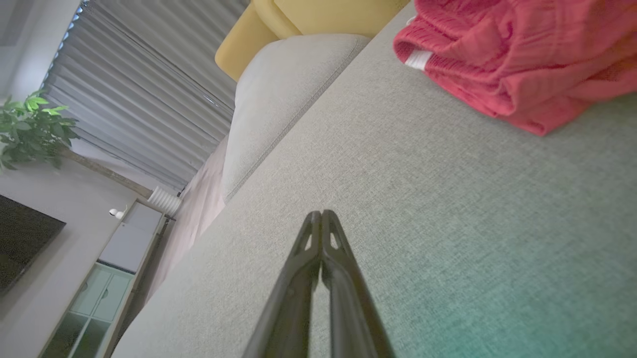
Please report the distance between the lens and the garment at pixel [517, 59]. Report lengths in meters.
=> ~0.098 m
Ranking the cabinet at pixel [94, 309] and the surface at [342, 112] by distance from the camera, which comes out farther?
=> the cabinet at pixel [94, 309]
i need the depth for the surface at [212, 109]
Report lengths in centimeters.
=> ~335.9 cm
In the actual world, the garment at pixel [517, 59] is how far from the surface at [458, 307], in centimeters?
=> ~10.9 cm
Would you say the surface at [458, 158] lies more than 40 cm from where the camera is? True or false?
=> false
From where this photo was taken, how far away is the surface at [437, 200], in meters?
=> ~0.140 m
